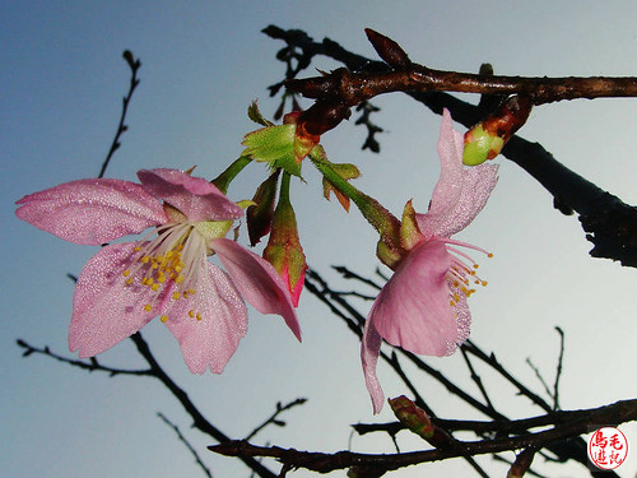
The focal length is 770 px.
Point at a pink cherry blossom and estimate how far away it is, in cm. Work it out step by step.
Pixel: (432, 268)
Endpoints: (379, 411), (463, 140)
Span in the image = sqrt((463 - 379)**2 + (411 - 140)**2) = 284 px
Actual span ~ 2.9 cm
Distance = focal length * actual span / span in the image = 770 * 2.9 / 284 = 7.9 cm
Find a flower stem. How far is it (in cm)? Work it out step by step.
Pixel: (361, 202)
Endpoints: (311, 152), (400, 247)
Span in the image = sqrt((400 - 311)**2 + (247 - 152)**2) = 130 px
Actual span ~ 1.5 cm
Distance = focal length * actual span / span in the image = 770 * 1.5 / 130 = 8.9 cm
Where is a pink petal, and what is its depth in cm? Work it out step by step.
Pixel: (92, 210)
Endpoints: (15, 212), (162, 209)
Span in the image = sqrt((162 - 15)**2 + (212 - 209)**2) = 147 px
Actual span ~ 1.7 cm
Distance = focal length * actual span / span in the image = 770 * 1.7 / 147 = 8.9 cm
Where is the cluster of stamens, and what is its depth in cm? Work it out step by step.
Pixel: (168, 264)
Endpoints: (162, 321), (177, 224)
Span in the image = sqrt((177 - 162)**2 + (321 - 224)**2) = 98 px
Actual span ~ 1.2 cm
Distance = focal length * actual span / span in the image = 770 * 1.2 / 98 = 9.4 cm
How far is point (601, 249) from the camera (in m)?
0.088
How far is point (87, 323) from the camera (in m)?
0.092
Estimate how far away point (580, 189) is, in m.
0.095
